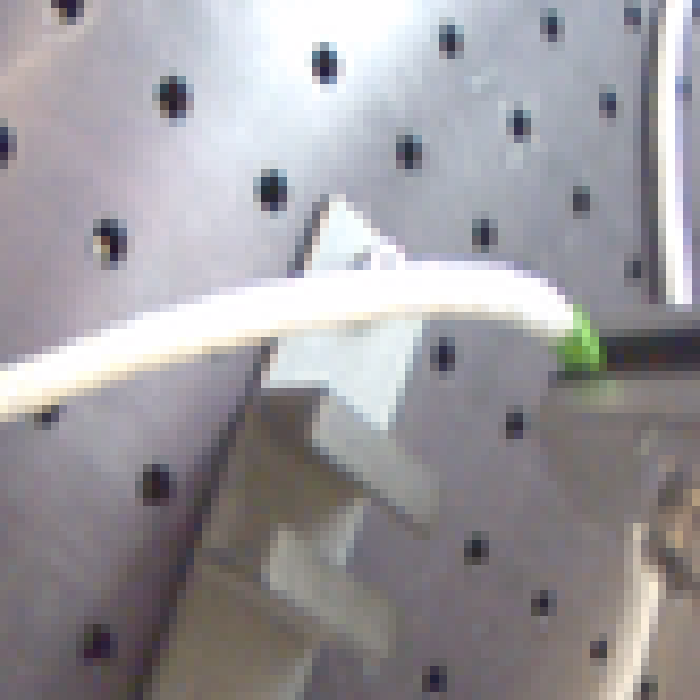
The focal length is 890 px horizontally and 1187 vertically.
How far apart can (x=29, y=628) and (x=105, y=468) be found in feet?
0.085

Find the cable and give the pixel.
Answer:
[139,350]

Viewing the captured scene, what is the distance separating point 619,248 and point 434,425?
0.072 m

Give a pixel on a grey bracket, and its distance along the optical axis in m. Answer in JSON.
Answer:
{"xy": [299, 543], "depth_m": 0.144}

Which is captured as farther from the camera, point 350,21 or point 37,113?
point 350,21

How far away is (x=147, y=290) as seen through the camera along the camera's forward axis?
16.1 centimetres

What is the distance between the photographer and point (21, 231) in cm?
14.8

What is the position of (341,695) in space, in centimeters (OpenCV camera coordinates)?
(-0.2, 5.5, 18.2)

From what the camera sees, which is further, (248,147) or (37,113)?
(248,147)

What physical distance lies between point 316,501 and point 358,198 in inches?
1.92

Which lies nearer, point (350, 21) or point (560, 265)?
point (350, 21)

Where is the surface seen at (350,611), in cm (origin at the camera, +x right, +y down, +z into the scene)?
(0.0, 3.3, 14.9)

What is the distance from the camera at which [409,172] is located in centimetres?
19.3

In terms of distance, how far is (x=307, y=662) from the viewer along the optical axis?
173mm

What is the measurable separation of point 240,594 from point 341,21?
0.300 ft

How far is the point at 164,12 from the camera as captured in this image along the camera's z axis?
16.3cm

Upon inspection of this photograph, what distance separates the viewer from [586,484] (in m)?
0.133

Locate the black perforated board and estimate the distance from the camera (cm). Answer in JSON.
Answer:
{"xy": [96, 122], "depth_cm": 15.6}

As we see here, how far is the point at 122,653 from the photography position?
0.515ft

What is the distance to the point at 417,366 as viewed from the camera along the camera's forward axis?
0.194 m
